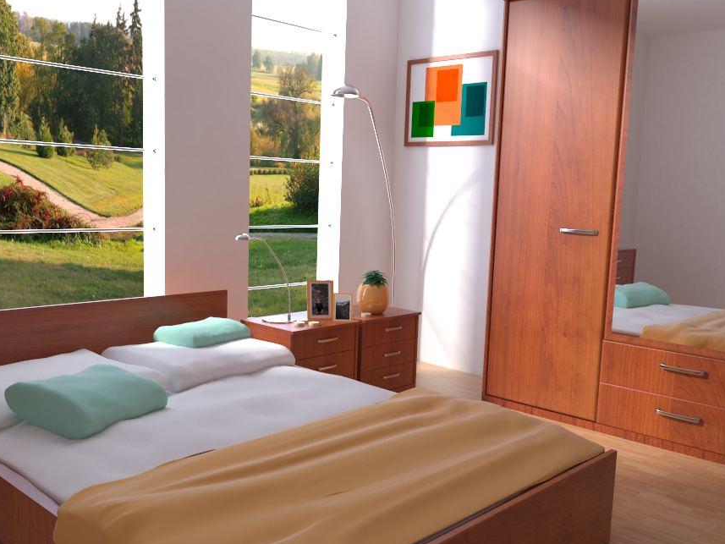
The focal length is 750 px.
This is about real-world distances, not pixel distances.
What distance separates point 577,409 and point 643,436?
1.05ft

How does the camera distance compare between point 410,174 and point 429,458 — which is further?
point 410,174

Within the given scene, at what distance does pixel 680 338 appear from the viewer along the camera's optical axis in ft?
10.3

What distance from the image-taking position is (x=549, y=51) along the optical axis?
3480 mm

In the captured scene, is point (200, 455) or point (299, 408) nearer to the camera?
point (200, 455)

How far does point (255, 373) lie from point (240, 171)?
1302mm

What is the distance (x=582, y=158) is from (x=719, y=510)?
1579mm

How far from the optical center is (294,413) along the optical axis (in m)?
2.52

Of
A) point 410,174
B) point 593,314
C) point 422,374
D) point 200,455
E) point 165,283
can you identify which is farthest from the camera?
point 410,174

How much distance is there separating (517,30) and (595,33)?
0.40 metres

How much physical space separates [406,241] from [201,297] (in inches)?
64.3

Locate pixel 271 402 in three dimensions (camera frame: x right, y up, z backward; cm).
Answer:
(-32, -45, -260)

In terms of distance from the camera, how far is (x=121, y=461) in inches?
78.9

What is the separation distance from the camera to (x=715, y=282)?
9.94ft

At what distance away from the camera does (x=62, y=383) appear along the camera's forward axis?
90.3 inches

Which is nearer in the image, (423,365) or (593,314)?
(593,314)

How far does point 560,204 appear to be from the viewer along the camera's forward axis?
3.48m

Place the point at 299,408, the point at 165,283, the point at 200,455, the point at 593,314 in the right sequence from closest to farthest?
the point at 200,455 < the point at 299,408 < the point at 593,314 < the point at 165,283

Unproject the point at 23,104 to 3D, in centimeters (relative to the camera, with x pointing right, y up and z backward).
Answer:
(-229, 113, -508)

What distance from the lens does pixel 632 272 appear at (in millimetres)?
3262

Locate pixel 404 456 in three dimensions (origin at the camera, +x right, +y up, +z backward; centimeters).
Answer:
(12, -51, -208)

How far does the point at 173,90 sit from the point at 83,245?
7.53 feet

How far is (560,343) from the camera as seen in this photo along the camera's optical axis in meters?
3.52
